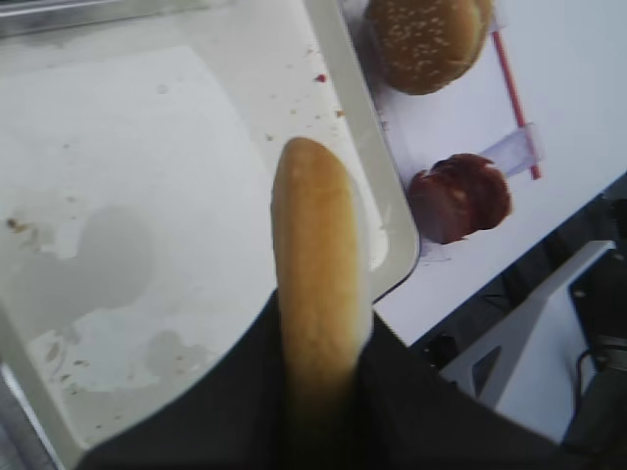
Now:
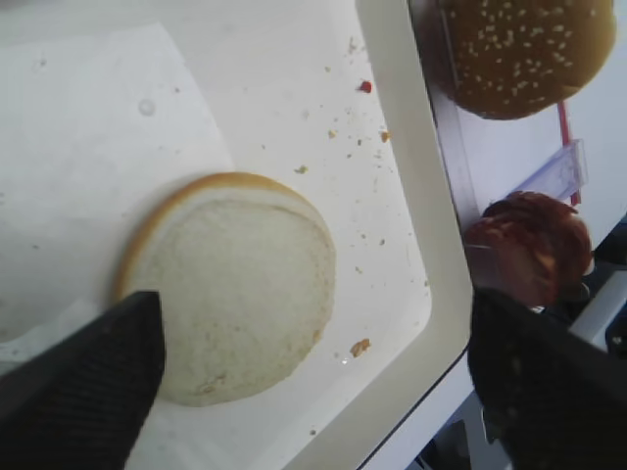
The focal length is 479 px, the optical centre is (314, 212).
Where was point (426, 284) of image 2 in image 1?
[381, 228]
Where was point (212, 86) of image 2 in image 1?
[205, 76]
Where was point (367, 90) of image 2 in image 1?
[323, 80]
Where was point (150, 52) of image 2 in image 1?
[164, 55]
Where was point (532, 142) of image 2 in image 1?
[482, 124]
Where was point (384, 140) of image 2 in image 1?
[339, 116]
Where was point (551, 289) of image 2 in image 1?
[465, 217]
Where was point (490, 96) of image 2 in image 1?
[405, 75]
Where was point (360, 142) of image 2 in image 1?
[317, 117]
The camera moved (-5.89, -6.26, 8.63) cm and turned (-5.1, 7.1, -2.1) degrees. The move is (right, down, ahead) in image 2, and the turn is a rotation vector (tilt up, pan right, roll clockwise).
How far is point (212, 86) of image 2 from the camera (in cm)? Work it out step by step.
Same point in image 1: (205, 76)
Lens distortion: small
With the camera's turn undone = (205, 76) rotated by (5.1, -7.1, 2.1) degrees = (142, 17)
Parallax in x = 142 - 212 = -70 px
Pixels from centre = 142 - 314 = -172 px
Depth = (focal length * move right - pixels from centre * move ahead) / parallax = (479 * (-5.89) - (-172) * 8.63) / (-70) = (-2821.31 - (-1484.36)) / (-70) = -1336.95 / (-70) = 19.1 cm
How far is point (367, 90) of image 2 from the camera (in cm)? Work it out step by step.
Same point in image 1: (323, 80)
Lens distortion: small
With the camera's turn undone = (323, 80) rotated by (5.1, -7.1, 2.1) degrees = (269, 31)
Parallax in x = 269 - 367 = -98 px
Pixels from centre = 269 - 314 = -45 px
Depth = (focal length * move right - pixels from centre * move ahead) / parallax = (479 * (-5.89) - (-45) * 8.63) / (-98) = (-2821.31 - (-388.35)) / (-98) = -2432.96 / (-98) = 24.8 cm
